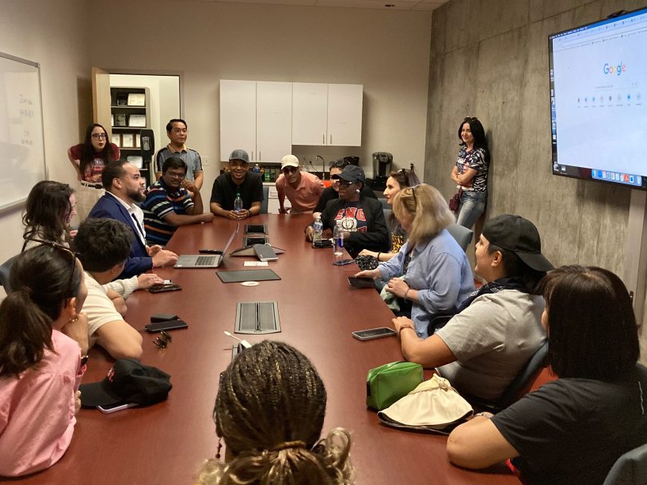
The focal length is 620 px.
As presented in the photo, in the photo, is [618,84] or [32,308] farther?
[618,84]

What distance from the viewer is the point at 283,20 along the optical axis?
800cm

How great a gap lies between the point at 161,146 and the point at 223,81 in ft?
5.56

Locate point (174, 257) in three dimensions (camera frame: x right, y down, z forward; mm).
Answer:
(-860, 87, 3577)

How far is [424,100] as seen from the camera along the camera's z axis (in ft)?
27.6

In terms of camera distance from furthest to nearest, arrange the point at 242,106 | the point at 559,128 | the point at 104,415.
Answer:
the point at 242,106 > the point at 559,128 > the point at 104,415

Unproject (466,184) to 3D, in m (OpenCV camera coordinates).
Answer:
(1.45, -0.59, 6.36)

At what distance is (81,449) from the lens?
1.52 meters

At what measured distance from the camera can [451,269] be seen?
3051 mm

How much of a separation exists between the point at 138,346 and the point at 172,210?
3014 millimetres

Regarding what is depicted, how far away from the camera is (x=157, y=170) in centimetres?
779

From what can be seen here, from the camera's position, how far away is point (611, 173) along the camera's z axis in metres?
3.88

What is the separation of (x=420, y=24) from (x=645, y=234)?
17.6 feet

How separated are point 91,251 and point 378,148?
253 inches

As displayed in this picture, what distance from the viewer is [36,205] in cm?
337

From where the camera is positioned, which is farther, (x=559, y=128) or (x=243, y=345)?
(x=559, y=128)

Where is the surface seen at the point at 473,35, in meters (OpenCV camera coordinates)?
(1.62, -2.23, 6.76)

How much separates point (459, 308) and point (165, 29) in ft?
20.5

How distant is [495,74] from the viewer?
6142mm

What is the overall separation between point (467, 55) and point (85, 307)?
5.85m

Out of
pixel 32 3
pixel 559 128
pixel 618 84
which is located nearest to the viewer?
pixel 618 84

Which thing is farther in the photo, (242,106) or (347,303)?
(242,106)

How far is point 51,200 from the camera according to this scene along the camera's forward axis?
3.36m
